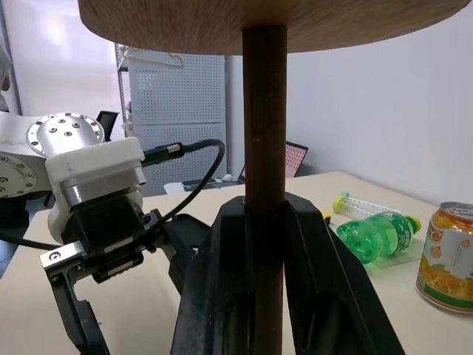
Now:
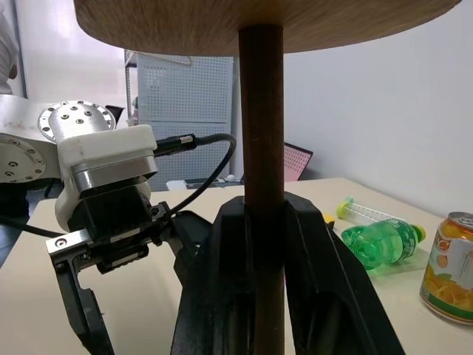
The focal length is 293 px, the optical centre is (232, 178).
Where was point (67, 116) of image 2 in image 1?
[55, 129]
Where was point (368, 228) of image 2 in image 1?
[363, 222]
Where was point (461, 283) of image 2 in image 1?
[455, 273]
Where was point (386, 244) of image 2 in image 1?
[381, 237]
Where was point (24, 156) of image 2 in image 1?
[14, 171]
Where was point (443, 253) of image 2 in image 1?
[436, 244]
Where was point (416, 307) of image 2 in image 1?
[413, 298]
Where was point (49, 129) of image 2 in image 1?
[38, 143]
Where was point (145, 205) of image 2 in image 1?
[137, 214]
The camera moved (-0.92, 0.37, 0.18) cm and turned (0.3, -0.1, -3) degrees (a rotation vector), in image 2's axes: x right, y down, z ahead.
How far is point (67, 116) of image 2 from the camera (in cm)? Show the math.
In image 1: (55, 129)
Lens distortion: small
Without the rotation = (55, 129) rotated by (-0.3, 0.1, 3) degrees = (59, 121)
Disparity in x = 59 - 67 = -8 px, too small to triangulate
Depth by eye ~ 23.3 cm
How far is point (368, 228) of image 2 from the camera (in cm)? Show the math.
In image 1: (363, 222)
Lens distortion: small
Without the rotation = (363, 222) rotated by (-0.3, 0.1, 3) degrees = (361, 230)
Disparity in x = 361 - 368 = -7 px, too small to triangulate
Depth by eye ~ 41.9 cm
